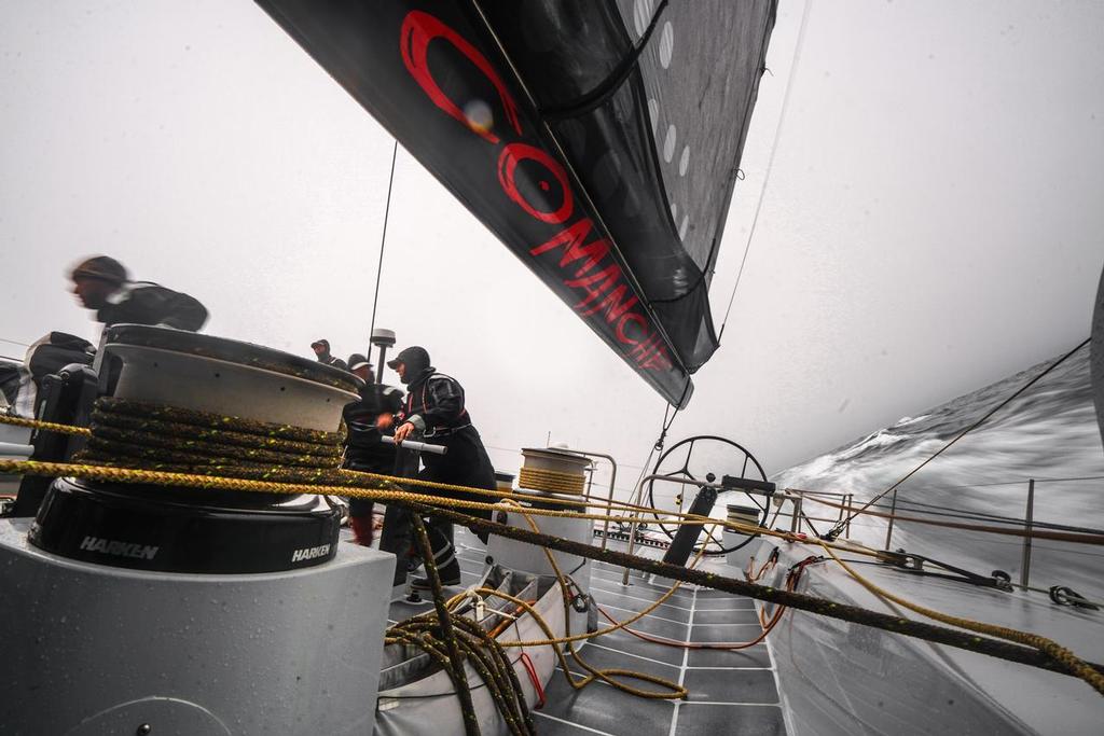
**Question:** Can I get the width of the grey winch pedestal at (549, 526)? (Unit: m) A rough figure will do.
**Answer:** 0.6

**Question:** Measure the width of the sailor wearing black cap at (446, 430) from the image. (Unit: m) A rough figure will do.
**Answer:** 0.6

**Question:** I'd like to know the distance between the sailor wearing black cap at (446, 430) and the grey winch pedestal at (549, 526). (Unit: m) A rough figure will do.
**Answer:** 1.0

